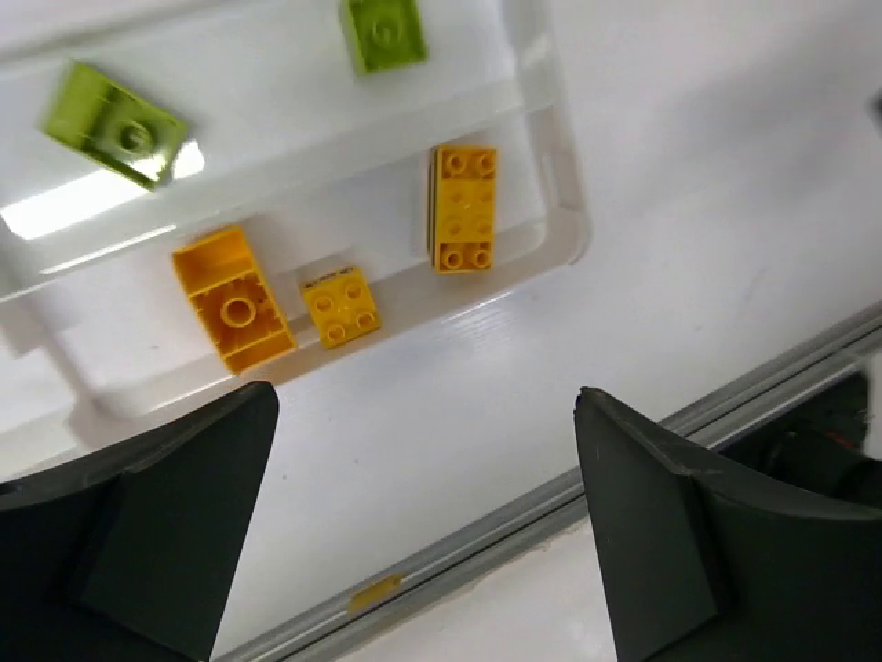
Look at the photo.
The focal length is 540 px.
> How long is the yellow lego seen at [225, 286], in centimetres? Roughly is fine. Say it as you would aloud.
six centimetres
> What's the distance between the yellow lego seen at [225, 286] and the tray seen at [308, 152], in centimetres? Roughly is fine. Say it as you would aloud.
eight centimetres
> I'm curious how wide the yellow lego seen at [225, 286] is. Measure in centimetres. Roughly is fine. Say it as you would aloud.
three centimetres
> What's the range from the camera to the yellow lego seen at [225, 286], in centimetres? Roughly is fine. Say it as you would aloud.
twenty-three centimetres
